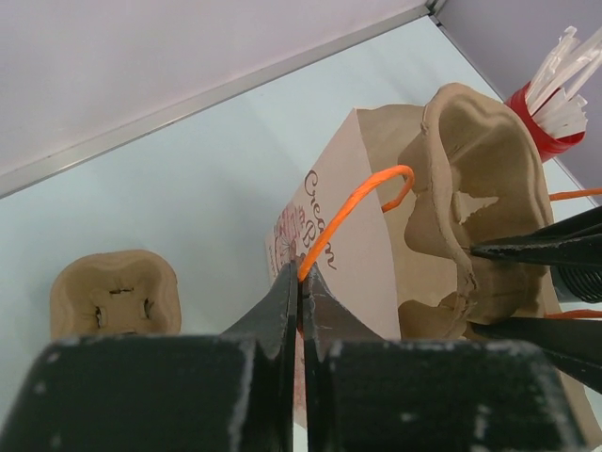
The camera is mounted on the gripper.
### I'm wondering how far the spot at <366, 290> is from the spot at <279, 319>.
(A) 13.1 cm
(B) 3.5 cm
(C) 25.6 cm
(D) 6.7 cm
(A) 13.1 cm

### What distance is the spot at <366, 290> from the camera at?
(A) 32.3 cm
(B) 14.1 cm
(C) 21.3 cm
(C) 21.3 cm

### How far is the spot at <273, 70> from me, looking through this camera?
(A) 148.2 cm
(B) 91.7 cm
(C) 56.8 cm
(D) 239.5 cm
(C) 56.8 cm

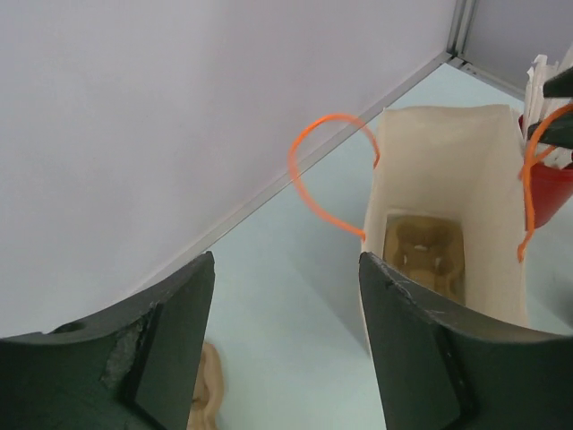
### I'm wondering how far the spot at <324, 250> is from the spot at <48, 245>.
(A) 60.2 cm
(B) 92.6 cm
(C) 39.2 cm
(C) 39.2 cm

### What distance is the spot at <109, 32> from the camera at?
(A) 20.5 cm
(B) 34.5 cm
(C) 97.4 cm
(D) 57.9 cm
(B) 34.5 cm

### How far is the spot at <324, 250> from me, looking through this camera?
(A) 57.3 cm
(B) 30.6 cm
(A) 57.3 cm

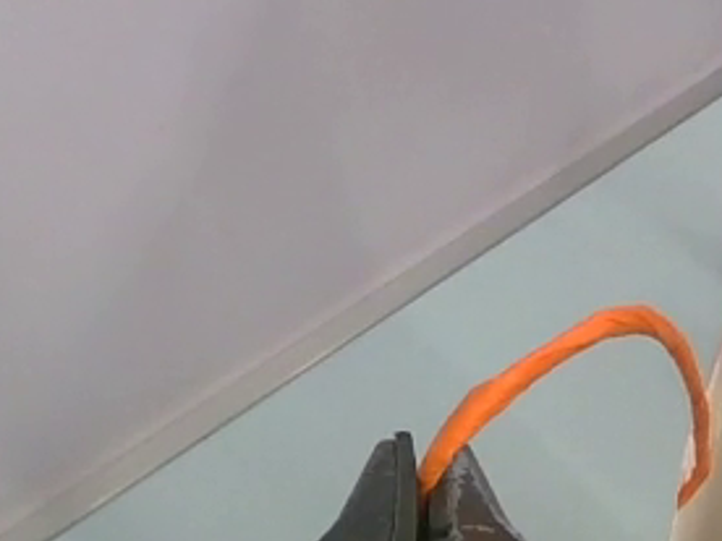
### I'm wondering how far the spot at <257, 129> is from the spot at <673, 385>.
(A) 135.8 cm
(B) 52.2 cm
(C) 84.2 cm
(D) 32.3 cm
(D) 32.3 cm

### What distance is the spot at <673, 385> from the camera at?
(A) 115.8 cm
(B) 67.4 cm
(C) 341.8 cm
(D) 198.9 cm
(B) 67.4 cm

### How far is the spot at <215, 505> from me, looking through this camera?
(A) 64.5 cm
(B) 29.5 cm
(A) 64.5 cm

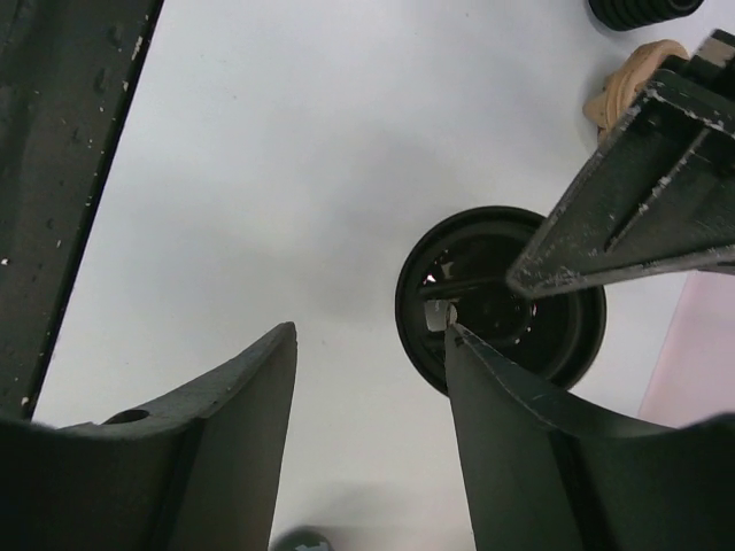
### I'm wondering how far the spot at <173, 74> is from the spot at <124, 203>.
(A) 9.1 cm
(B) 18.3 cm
(A) 9.1 cm

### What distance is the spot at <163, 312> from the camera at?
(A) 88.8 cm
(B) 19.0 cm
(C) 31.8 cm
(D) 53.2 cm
(C) 31.8 cm

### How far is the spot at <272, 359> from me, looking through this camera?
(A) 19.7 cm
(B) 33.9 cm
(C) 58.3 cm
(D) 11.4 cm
(D) 11.4 cm

